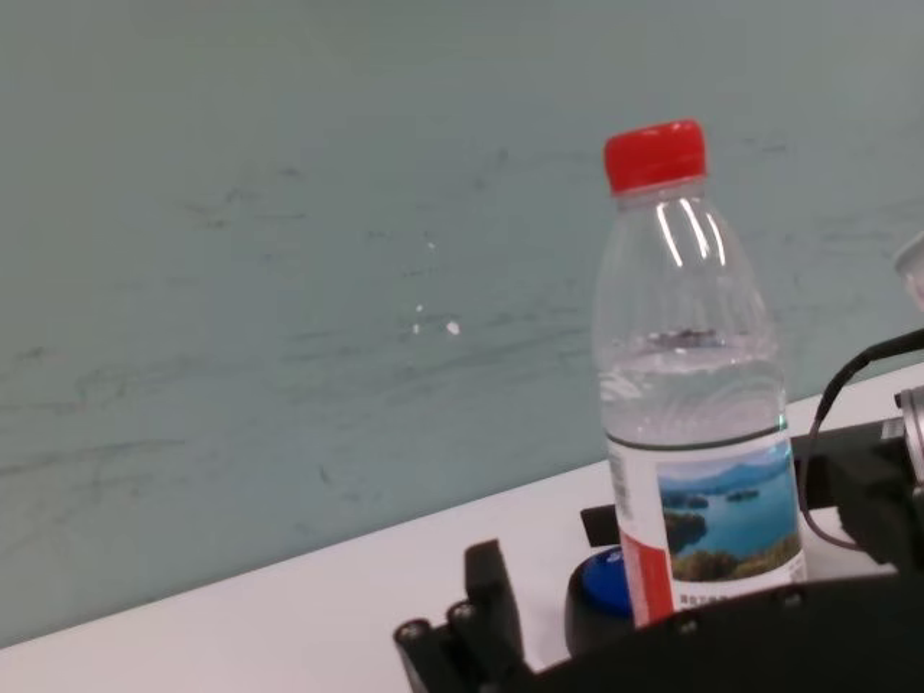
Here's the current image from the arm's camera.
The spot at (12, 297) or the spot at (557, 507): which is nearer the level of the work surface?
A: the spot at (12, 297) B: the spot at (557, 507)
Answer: B
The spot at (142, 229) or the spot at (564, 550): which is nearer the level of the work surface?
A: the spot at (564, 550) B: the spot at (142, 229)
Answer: A
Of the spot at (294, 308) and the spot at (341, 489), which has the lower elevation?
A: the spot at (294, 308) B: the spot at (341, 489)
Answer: B
